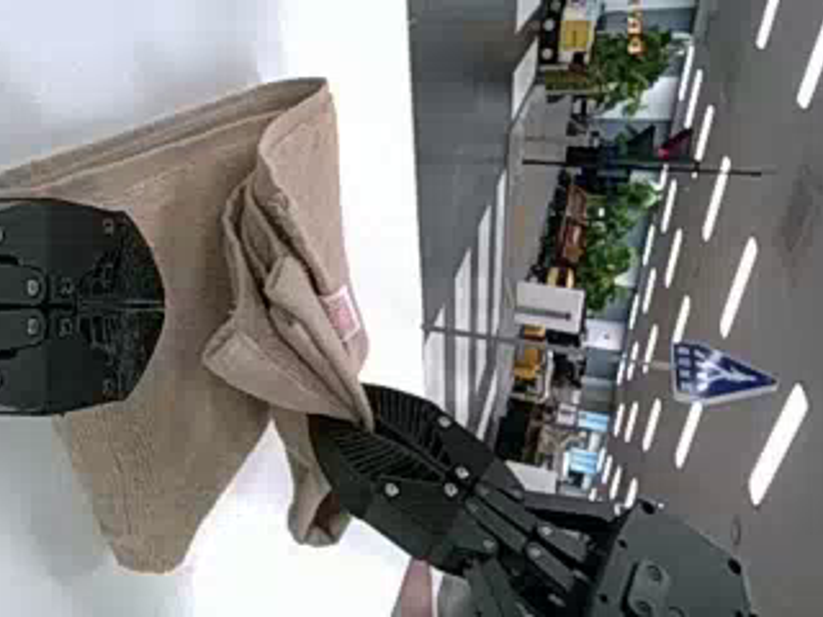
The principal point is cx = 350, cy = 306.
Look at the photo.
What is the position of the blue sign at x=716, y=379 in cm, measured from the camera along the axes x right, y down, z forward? 196.8, 39.2, 296.8
